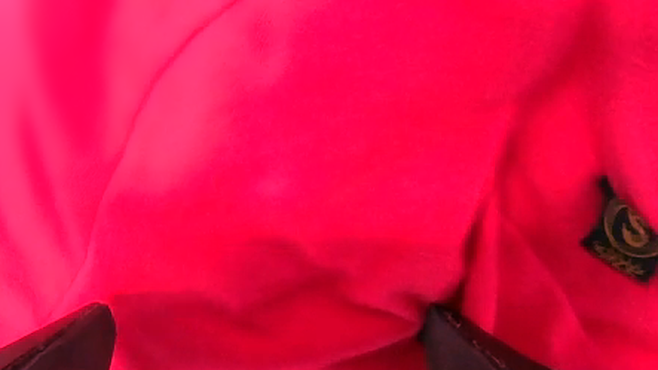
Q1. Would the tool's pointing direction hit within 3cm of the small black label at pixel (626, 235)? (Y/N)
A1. N

